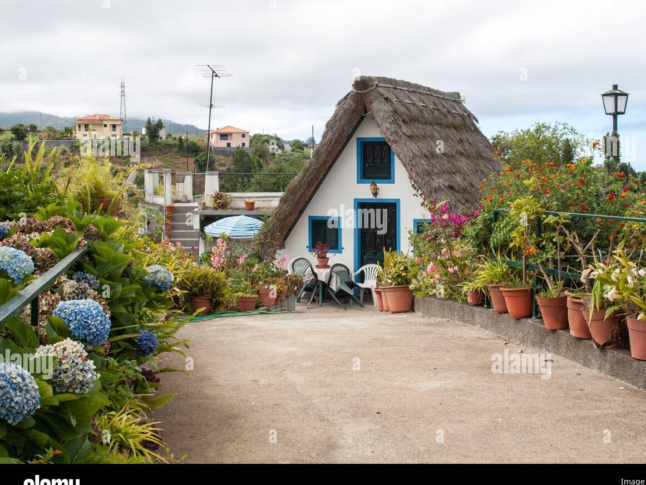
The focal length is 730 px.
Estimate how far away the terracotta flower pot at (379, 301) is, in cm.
1267.2
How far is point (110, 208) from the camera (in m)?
6.74
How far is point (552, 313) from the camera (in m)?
6.46
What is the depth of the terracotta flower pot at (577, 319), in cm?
602.7
